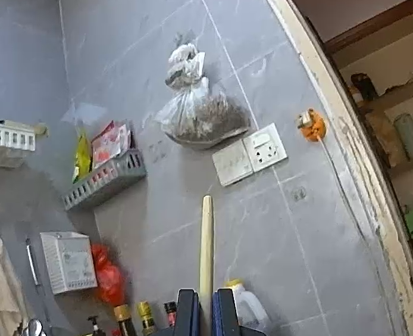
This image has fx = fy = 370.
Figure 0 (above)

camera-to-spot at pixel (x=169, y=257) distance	92 cm
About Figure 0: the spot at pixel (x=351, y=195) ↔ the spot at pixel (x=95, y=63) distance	93 cm
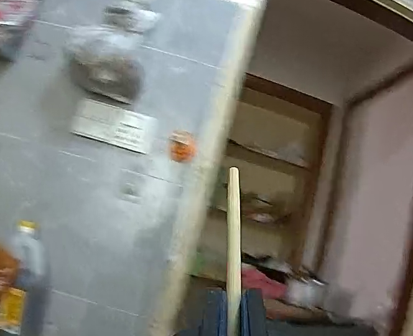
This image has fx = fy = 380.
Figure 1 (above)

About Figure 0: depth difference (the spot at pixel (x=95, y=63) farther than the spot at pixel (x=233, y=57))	30 cm
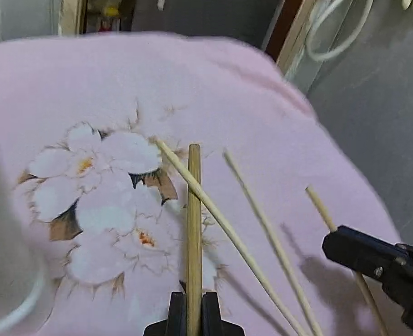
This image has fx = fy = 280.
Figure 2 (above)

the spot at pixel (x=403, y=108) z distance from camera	65 cm
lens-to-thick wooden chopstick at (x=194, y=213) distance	15 cm
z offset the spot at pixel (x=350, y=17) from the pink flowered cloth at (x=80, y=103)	53 cm
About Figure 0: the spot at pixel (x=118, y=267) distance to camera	102 cm
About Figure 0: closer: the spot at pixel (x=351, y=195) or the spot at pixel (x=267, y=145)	The spot at pixel (x=351, y=195)
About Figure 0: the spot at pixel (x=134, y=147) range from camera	103 cm
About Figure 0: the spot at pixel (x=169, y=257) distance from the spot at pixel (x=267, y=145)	38 cm
